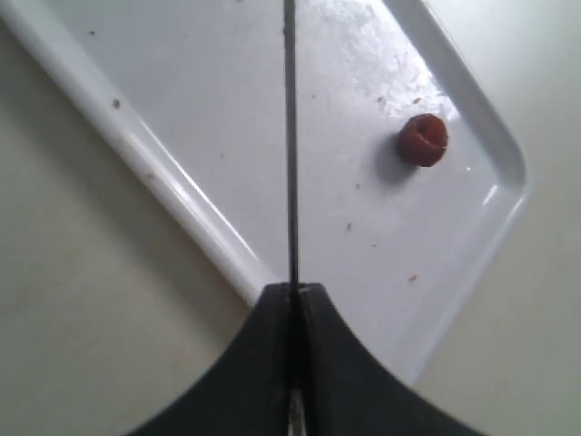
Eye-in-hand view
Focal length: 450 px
Input: Can you tell how far the surface at 443,177 is from the camera (centimetres)?
Output: 25.0cm or so.
Input: Say the depth of the surface at 439,88. (Unit: centimetres)
Output: About 26.2cm from the camera.
Input: Find the distance between the surface at 497,218 and the camera. (Unit: centimetres)
Output: The surface at 497,218 sits about 26.0cm away.
Input: what is distance of the surface at 345,63 to the camera
(Unit: centimetres)
Output: Roughly 23.2cm.
Input: How far is the surface at 389,203 to the surface at 497,218 (centimetres)?
Output: The distance is about 7.6cm.
Input: Distance from camera to the surface at 389,203: does it exceed 15cm?
Output: yes
Input: Need depth of the surface at 310,57 from the camera. (Unit: centimetres)
Output: I'd estimate 22.2cm.
Input: How far does the surface at 506,383 lie from the point of view of this shot (centimetres)?
Output: Estimated at 24.6cm.
